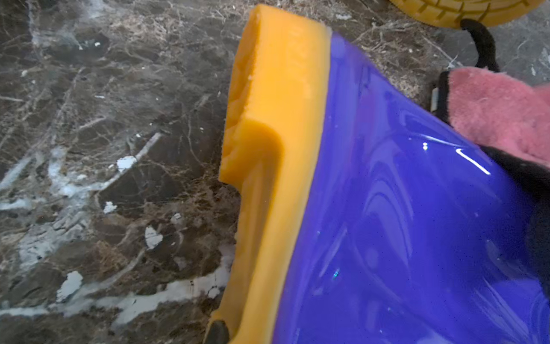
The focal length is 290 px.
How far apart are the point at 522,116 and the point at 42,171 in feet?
0.995

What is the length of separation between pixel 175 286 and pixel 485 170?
178 mm

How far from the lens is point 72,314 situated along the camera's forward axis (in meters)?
0.116

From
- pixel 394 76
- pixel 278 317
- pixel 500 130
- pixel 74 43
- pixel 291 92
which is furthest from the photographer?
pixel 394 76

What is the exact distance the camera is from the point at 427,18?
28.1 cm

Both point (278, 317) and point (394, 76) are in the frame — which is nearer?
point (278, 317)

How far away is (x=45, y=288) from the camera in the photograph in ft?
0.376

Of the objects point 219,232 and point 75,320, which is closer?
point 75,320

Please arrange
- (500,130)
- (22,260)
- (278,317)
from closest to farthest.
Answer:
(278,317)
(22,260)
(500,130)

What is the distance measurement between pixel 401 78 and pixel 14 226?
27.5 cm

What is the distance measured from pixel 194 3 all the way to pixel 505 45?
13.07 inches

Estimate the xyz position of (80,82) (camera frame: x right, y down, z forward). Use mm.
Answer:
(-106, -46, 147)

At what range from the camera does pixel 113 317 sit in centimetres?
12.2

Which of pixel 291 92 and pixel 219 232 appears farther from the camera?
pixel 219 232

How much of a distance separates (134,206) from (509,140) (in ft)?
0.788

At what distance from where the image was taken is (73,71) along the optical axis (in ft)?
0.481

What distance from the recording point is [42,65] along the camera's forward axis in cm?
14.1

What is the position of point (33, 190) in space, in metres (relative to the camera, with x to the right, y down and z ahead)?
(-0.113, 0.008, 0.123)

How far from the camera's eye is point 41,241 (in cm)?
11.9

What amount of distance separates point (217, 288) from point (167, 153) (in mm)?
72

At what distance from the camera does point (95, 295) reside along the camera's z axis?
0.399ft

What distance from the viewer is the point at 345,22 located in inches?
9.70

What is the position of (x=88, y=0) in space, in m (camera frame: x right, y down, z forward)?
(-0.113, -0.097, 0.162)
